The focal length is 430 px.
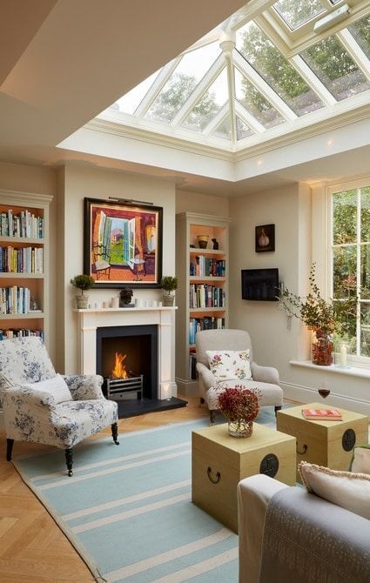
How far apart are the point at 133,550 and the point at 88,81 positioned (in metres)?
2.78

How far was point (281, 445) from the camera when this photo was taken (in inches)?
106

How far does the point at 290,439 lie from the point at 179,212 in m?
3.84

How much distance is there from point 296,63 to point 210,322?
3370mm

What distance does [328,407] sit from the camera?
3490 mm

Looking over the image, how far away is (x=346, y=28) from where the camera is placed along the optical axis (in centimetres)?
342

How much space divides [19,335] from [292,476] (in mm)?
3111

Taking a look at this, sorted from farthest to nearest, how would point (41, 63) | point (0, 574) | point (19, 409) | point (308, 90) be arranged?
point (308, 90) → point (19, 409) → point (41, 63) → point (0, 574)

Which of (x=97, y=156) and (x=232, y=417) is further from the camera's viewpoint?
(x=97, y=156)

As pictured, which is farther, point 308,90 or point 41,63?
point 308,90

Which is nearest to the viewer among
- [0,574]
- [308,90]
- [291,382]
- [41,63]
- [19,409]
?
[0,574]

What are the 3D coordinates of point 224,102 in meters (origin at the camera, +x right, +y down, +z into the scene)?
(0.41, -2.01, 4.60)

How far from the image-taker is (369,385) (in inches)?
182

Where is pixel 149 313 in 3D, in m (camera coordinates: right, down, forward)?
(-0.42, 0.26, 5.16)

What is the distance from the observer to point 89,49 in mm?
2404

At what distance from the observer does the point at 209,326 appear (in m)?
6.08

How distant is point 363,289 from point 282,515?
3.92 m

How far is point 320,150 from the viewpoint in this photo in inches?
172

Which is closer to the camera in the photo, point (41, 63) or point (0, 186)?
point (41, 63)

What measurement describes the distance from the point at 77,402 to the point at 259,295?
2.92 meters

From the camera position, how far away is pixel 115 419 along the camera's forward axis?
3736 millimetres

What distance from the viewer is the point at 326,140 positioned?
4301 mm

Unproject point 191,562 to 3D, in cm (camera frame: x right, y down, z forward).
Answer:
(4, 138, 221)
